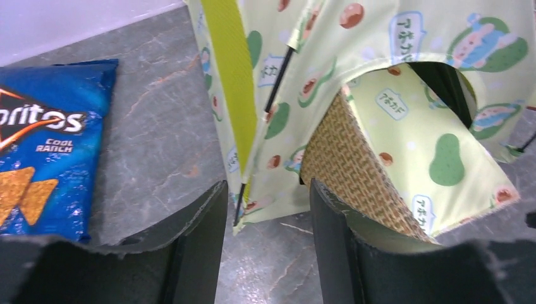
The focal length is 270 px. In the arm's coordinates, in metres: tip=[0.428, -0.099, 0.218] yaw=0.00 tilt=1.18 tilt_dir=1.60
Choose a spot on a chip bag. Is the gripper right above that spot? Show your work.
Chip bag: pixel (54, 96)
Spot straight below the gripper: (280, 215)
Error right in the picture ≈ -0.293 m
Error up in the picture ≈ 0.149 m
Picture right, in the arm's axes = (cos(yaw), sin(yaw)) = (cos(0.00), sin(0.00)) = (1.000, 0.000)
Picture up, in the arm's axes = (-sin(yaw), cos(yaw)) = (0.000, 1.000)
Move = error right * picture right + error up * picture up = -0.293 * (1.000, 0.000) + 0.149 * (0.000, 1.000) = (-0.293, 0.149) m
Target = tip + move = (0.428, -0.099) + (-0.293, 0.149) = (0.135, 0.050) m
Distance to move = sqrt((-0.293)^2 + 0.149^2) = 0.329 m
Lined up (within 0.02 m)? 0.329 >= 0.02, so no
